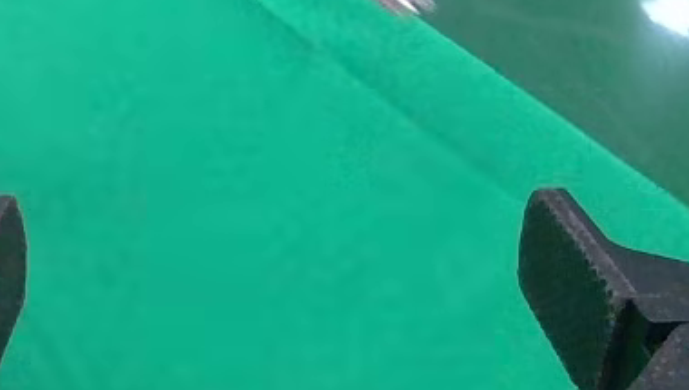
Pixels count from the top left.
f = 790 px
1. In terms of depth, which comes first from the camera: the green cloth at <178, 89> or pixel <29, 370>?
The nearer one is pixel <29, 370>.
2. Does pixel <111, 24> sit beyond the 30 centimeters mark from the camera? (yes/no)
yes
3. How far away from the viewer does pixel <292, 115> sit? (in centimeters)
It's roughly 61.1 centimeters from the lens.
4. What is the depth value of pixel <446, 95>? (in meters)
Looks like 0.601 meters.
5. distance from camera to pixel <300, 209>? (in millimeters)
The depth is 560 millimeters.
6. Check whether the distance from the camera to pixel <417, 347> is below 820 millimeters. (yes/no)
yes
